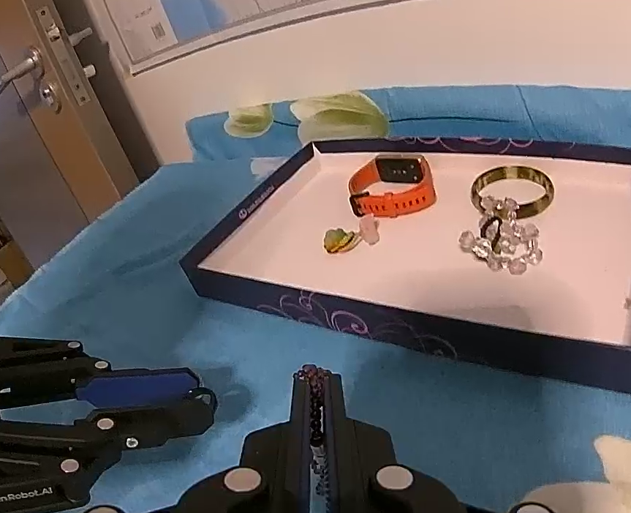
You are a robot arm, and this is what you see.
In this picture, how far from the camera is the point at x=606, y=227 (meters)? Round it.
Approximately 0.24 meters.
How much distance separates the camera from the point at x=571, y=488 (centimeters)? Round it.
14 centimeters.
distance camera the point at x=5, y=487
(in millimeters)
Close to 109 millimeters.
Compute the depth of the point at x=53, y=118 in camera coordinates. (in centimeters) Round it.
Around 60 centimeters.
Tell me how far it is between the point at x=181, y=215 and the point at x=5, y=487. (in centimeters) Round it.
Approximately 36 centimeters.
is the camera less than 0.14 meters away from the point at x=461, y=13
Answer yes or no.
no
